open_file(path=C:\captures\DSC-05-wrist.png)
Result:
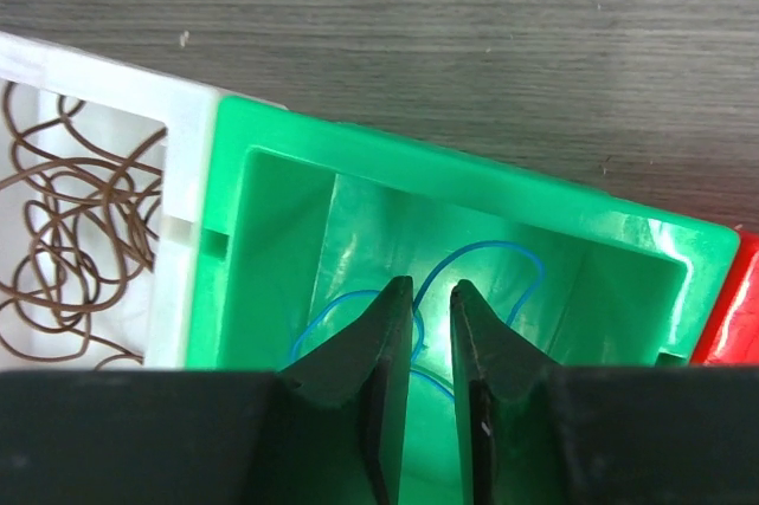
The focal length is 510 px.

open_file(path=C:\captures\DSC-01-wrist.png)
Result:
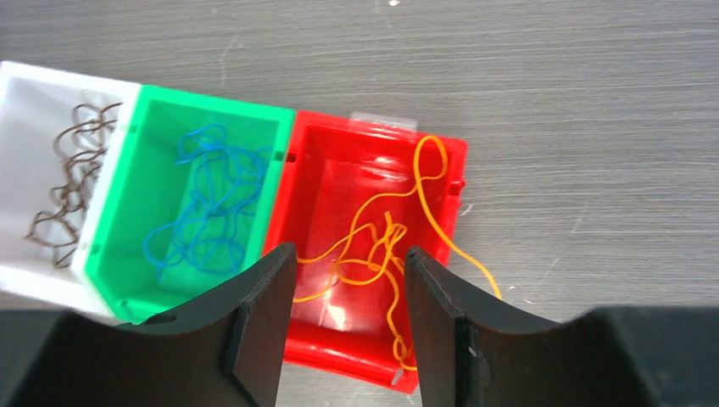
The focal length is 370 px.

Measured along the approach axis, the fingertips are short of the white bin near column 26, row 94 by 7.0 inches.
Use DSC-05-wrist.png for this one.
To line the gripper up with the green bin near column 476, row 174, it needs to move 0.4 inches right.
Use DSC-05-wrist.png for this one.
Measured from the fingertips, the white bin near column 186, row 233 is 2.6 inches away.
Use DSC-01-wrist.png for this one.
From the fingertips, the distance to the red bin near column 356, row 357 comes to 5.5 inches.
